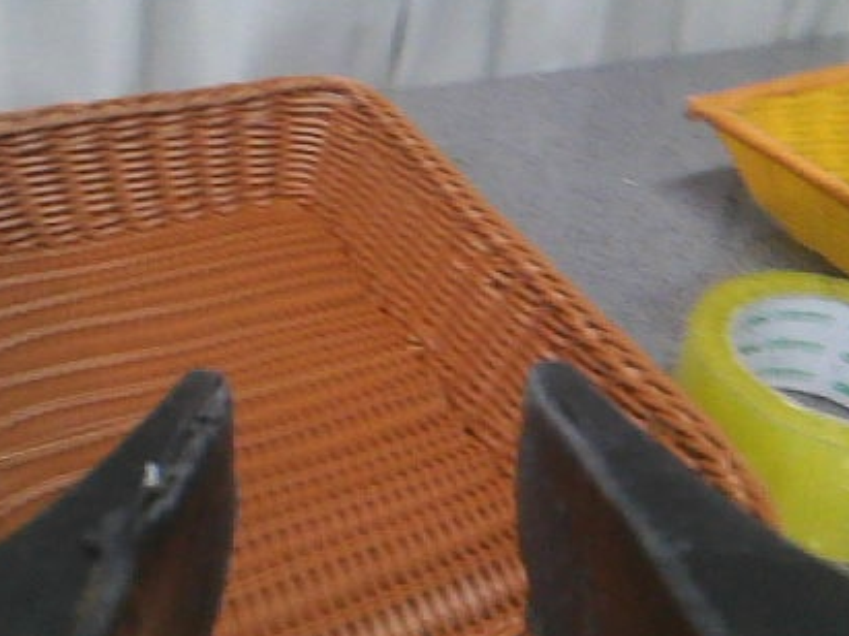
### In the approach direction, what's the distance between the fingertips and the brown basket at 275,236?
0.359 m

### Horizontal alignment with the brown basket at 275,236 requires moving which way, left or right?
left

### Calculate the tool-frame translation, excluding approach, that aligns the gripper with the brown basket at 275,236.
left by 0.043 m, down by 0.119 m

